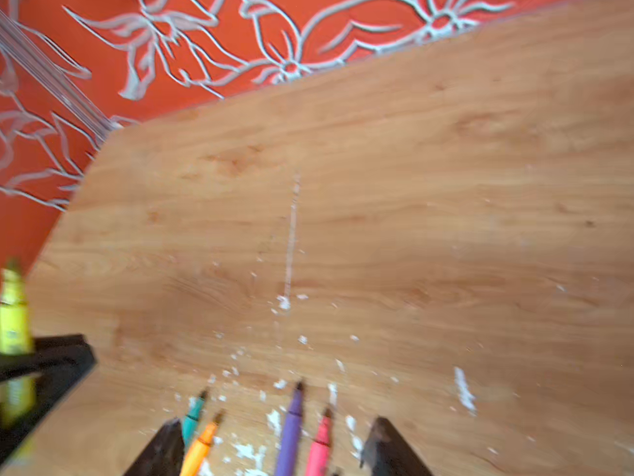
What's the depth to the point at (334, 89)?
49.9 centimeters.
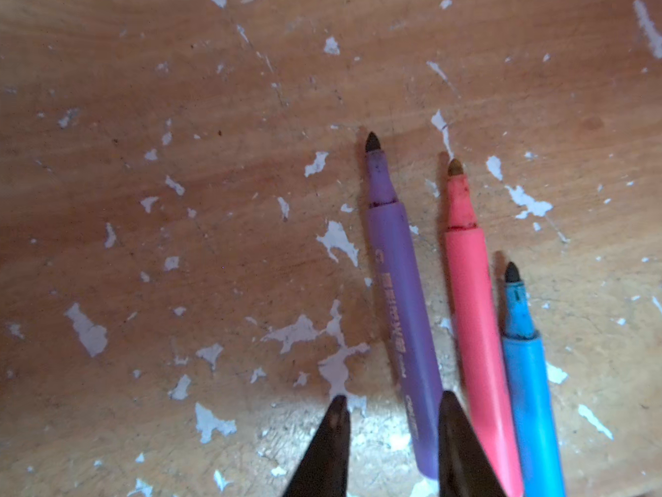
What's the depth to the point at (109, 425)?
14.4 centimeters.
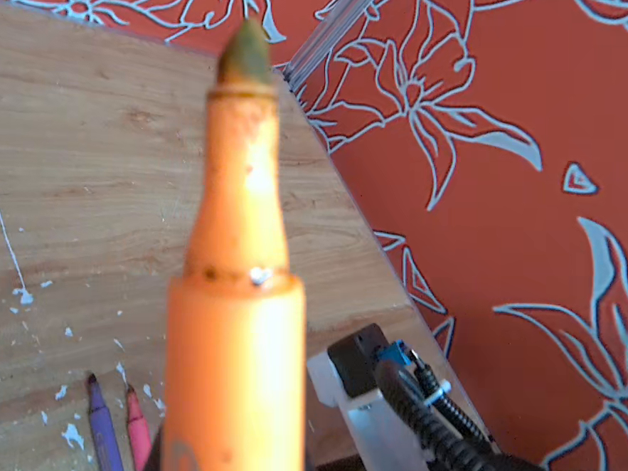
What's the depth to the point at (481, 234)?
78.8 centimeters.
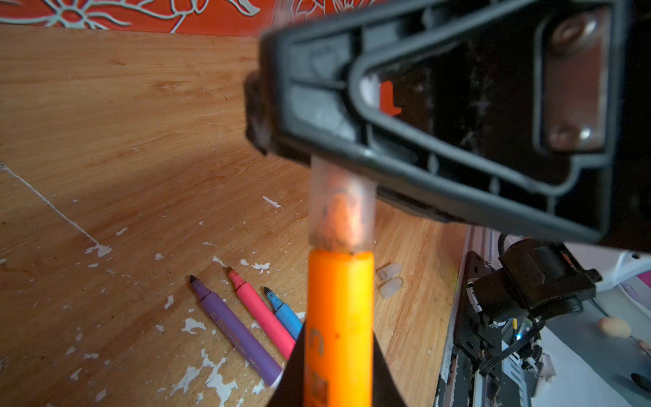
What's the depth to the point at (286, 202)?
33.4 centimeters.
